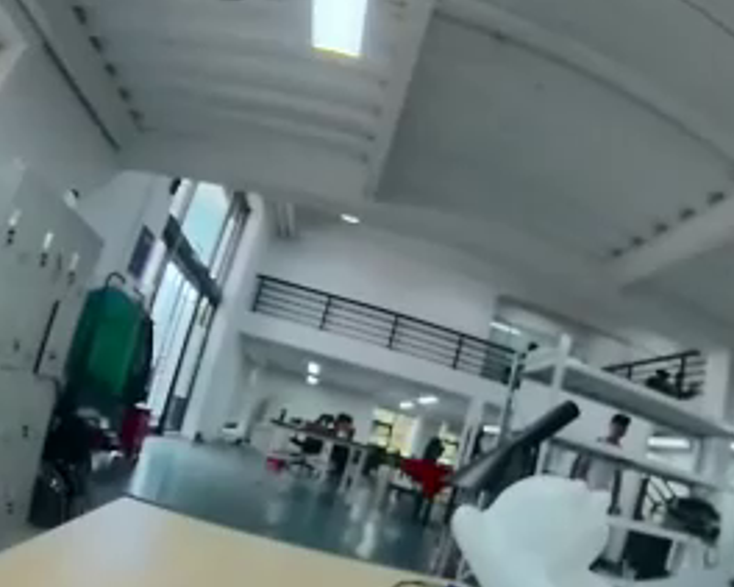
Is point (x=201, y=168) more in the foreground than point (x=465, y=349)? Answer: Yes
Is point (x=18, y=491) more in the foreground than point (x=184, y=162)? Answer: Yes
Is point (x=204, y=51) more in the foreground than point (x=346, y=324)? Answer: Yes
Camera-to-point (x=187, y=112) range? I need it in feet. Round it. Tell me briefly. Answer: The depth at point (x=187, y=112) is 9 feet.
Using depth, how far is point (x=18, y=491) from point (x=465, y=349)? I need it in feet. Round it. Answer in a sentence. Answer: A string stretched from point (x=18, y=491) to point (x=465, y=349) would measure 18 feet.
